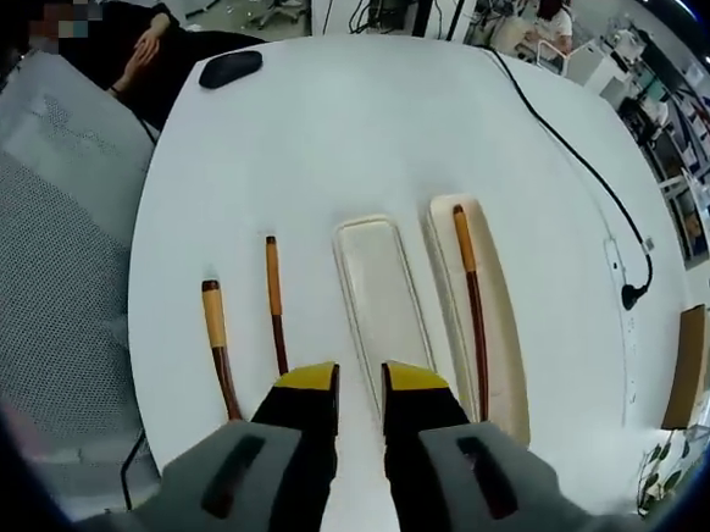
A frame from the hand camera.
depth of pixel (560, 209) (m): 0.24
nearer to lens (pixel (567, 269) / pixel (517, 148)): pixel (567, 269)
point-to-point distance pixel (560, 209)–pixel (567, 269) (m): 0.08
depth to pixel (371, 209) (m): 0.22
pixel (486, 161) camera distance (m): 0.25
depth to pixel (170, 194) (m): 0.22
